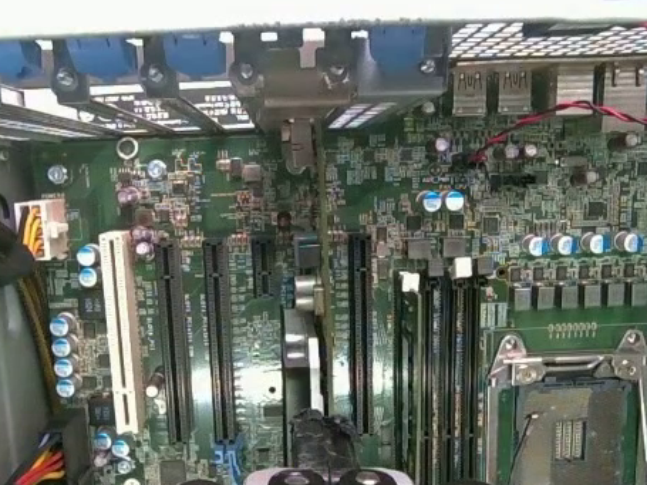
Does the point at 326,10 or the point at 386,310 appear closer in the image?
the point at 326,10

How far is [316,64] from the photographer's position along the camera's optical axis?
126mm

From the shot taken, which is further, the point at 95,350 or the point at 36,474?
the point at 95,350

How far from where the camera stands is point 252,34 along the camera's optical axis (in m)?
0.123

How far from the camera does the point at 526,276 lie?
248mm

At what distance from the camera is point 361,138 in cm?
23.6

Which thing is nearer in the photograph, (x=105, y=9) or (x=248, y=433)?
(x=105, y=9)

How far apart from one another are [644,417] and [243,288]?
19.2 cm

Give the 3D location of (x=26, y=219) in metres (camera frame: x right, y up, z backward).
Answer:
(-0.112, 0.009, -0.204)

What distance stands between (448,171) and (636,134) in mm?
79

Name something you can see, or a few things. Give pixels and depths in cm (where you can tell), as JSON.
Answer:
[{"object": "gpu", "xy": [302, 327]}, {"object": "motherboard", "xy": [266, 383], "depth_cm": 24.6}]

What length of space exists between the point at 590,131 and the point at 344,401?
14.9 cm

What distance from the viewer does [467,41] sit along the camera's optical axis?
0.567 ft

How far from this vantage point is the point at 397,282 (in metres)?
0.244

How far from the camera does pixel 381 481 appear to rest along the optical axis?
0.109 m

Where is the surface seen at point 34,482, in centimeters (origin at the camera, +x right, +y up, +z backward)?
(-11.0, -9.2, -20.3)

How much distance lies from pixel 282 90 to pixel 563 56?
0.405ft

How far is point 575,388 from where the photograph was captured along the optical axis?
0.254 m
